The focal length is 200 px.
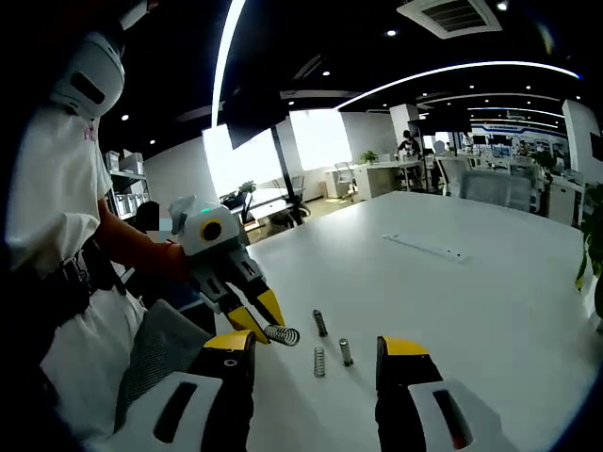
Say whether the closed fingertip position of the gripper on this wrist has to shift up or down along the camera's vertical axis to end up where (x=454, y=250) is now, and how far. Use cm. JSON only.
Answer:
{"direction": "up", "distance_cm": 3.4}

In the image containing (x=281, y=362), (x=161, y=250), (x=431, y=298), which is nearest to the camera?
(x=161, y=250)

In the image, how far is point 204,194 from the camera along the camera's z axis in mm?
3762

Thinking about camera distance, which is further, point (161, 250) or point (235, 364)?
point (161, 250)

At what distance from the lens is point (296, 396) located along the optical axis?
221 millimetres

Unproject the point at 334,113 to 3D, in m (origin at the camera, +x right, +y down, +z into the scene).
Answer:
(0.660, -3.413, 4.539)

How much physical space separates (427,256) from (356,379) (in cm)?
37.7

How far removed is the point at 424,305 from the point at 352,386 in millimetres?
205

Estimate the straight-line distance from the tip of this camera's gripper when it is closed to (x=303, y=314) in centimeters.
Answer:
28.1

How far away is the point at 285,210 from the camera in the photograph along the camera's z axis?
3.339 feet

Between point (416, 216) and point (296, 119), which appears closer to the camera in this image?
point (416, 216)

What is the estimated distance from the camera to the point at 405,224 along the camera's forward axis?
27.13 inches

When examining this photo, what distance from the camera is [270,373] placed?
26.8 centimetres

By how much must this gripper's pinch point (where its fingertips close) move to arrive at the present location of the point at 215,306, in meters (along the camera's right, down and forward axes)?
(-0.107, 0.009, 0.066)

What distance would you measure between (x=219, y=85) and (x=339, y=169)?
328.8 centimetres

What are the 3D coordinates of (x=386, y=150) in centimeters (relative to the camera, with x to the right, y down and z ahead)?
(235.6, -279.9, 539.1)

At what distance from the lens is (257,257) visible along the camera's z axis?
720 mm

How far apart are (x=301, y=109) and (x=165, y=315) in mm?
5302

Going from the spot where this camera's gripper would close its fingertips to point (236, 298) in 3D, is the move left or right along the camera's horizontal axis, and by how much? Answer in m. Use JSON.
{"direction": "left", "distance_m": 0.083}

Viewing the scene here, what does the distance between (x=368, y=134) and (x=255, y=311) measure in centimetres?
595.1

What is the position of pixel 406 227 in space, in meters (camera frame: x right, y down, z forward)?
(0.350, -0.049, 0.667)

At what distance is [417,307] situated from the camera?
324 mm

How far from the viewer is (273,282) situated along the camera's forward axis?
53.9cm

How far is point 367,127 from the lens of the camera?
4.991m

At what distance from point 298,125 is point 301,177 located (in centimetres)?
242.0

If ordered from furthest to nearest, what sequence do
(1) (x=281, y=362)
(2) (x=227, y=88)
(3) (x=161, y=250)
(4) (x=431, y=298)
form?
(2) (x=227, y=88)
(4) (x=431, y=298)
(1) (x=281, y=362)
(3) (x=161, y=250)
